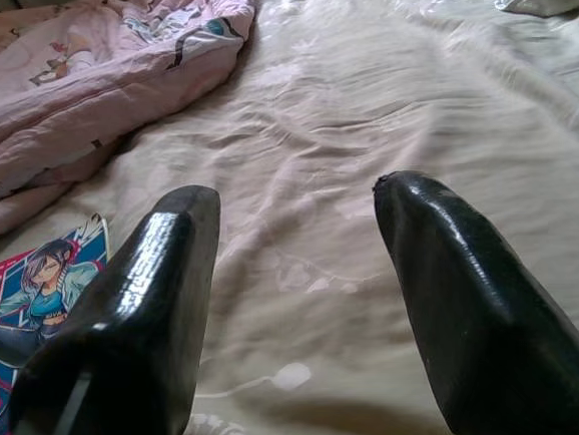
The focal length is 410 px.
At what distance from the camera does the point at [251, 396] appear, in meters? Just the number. 0.228
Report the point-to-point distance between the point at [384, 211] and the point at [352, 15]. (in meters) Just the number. 0.641
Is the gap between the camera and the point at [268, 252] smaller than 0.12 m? No
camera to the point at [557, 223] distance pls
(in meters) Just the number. 0.262
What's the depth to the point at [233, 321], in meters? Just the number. 0.267
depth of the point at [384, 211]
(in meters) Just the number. 0.101
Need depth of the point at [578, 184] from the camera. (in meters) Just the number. 0.281
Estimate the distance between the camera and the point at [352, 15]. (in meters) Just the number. 0.646
